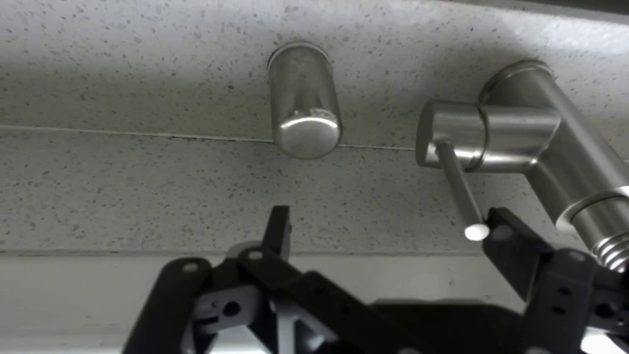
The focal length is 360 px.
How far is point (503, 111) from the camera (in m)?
0.22
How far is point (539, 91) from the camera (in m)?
0.25
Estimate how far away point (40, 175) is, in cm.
24.6
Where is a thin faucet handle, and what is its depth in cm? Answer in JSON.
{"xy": [461, 189], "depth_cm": 18.8}
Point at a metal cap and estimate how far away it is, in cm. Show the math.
Pixel: (305, 103)
Endpoints: (270, 103), (336, 98)
Apparent size = √((336 - 270)² + (103 - 98)²) = 66 px
Physical size ≈ 4.1 cm
Distance from the camera = focal length × physical size / apparent size = 360 × 4.1 / 66 = 22.4 cm
